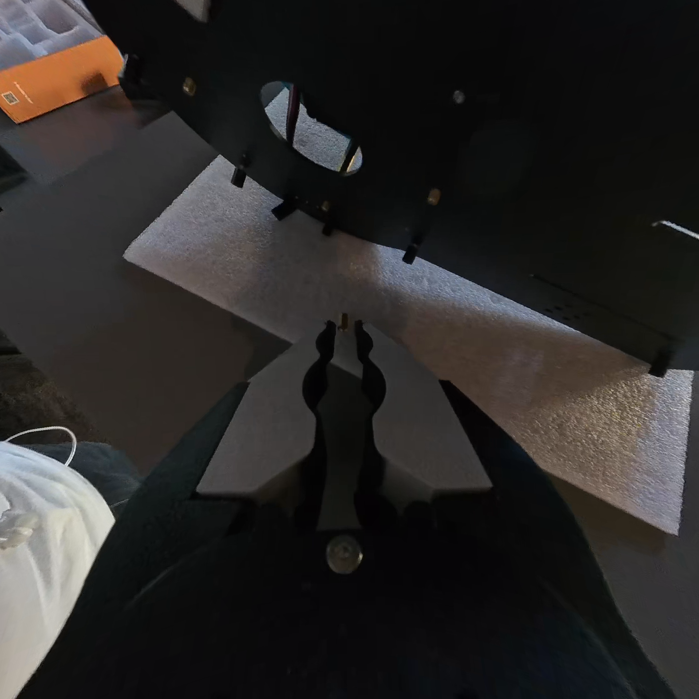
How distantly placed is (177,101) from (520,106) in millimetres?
131

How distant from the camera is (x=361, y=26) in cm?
6.1

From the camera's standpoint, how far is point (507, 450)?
73 mm

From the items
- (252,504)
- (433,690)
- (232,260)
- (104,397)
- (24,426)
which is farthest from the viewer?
(24,426)

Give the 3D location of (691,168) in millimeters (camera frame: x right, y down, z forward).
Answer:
(70, -37, 60)

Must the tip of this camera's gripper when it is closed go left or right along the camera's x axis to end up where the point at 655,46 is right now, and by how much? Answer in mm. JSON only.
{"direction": "right", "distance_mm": 49}

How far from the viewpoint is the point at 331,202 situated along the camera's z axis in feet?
0.483

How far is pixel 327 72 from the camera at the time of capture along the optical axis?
76 mm

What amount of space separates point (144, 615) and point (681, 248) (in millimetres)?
143

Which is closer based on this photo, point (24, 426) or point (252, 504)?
point (252, 504)

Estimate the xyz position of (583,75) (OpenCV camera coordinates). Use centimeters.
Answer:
(4.2, -4.9, 5.3)

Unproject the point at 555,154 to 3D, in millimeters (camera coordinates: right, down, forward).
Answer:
(49, -46, 70)

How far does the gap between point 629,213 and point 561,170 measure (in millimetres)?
23

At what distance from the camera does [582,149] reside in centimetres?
6.6

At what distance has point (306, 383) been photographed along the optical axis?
95 mm

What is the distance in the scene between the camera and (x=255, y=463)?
0.228ft

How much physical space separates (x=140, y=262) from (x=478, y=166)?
17.8 centimetres

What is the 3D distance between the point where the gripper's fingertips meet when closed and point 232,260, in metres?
0.079

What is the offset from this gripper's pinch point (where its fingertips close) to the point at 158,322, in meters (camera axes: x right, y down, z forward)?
(-0.101, -0.001, 0.004)

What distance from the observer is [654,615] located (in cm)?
12.4

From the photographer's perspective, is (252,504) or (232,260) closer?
(252,504)

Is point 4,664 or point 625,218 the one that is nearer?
point 625,218

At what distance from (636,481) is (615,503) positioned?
0.65 inches

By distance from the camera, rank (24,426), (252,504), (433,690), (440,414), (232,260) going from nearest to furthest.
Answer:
(433,690), (252,504), (440,414), (232,260), (24,426)

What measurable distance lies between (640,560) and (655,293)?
12.0 centimetres

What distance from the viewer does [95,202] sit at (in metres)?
0.182

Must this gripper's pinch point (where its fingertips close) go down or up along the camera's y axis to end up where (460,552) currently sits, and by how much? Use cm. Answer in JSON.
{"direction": "down", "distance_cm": 4.8}
